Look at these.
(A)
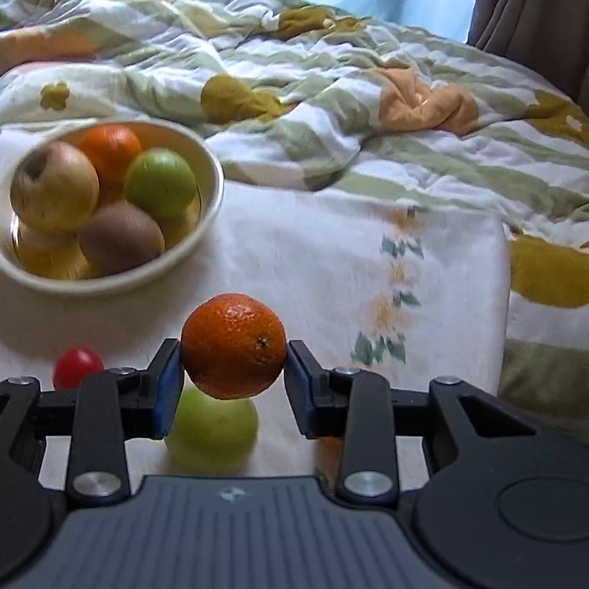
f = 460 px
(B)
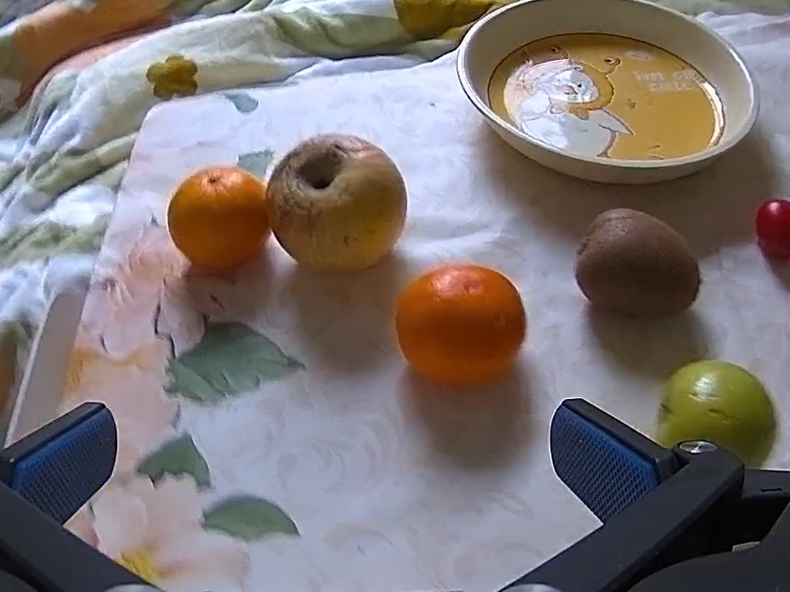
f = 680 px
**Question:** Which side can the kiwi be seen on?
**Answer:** right

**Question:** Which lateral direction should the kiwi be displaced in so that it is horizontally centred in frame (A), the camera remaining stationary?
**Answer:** right

